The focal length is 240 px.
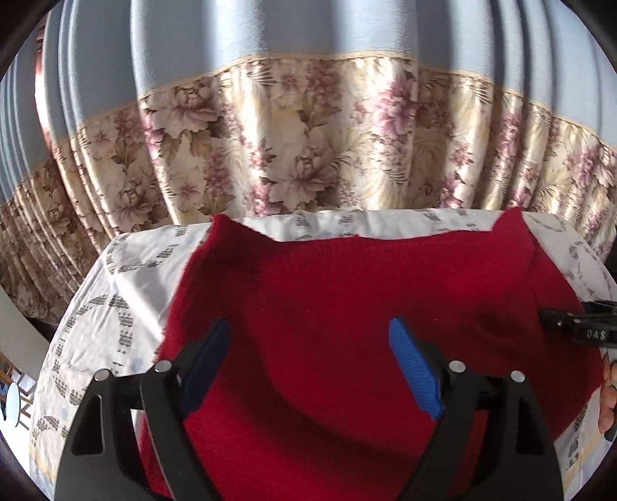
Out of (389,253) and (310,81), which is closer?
(389,253)

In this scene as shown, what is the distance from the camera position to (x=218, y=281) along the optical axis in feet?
0.617

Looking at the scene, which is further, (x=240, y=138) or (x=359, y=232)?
(x=240, y=138)

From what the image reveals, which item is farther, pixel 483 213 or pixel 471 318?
pixel 483 213

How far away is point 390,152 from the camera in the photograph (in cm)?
38.4

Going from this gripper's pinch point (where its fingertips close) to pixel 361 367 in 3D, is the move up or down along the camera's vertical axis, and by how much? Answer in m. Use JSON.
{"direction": "down", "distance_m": 0.039}

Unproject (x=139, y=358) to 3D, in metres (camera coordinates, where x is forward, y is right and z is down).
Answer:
(0.175, -0.170, 0.106)

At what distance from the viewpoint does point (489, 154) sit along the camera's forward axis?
399 millimetres

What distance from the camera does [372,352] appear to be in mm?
148

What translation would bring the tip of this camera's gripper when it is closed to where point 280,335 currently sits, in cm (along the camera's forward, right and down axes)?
(3.1, -2.0, 2.3)

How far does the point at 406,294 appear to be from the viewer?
0.606 feet

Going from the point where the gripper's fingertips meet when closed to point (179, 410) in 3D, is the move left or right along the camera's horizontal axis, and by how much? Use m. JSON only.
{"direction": "left", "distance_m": 0.040}

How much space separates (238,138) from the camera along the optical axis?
1.388 ft

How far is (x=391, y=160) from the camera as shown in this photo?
1.288 ft

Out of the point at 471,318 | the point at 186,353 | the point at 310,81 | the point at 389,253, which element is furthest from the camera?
the point at 310,81

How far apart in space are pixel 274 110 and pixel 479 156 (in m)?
0.412

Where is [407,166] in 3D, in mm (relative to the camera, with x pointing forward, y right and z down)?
(405, 188, -166)

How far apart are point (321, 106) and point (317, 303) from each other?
401mm

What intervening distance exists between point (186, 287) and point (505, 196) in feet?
2.207

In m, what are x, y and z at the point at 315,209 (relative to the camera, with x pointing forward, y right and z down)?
(0.551, 0.014, -0.102)

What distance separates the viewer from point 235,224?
22.8cm

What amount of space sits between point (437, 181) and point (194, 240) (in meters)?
0.545

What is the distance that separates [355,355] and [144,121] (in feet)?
1.801

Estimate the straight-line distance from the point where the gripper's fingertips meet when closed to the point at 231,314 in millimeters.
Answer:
69

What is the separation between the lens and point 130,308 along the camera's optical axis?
22.4cm

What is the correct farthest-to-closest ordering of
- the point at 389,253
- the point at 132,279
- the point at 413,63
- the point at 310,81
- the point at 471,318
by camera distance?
the point at 310,81 > the point at 413,63 > the point at 132,279 > the point at 389,253 > the point at 471,318

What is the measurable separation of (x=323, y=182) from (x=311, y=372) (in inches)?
17.81
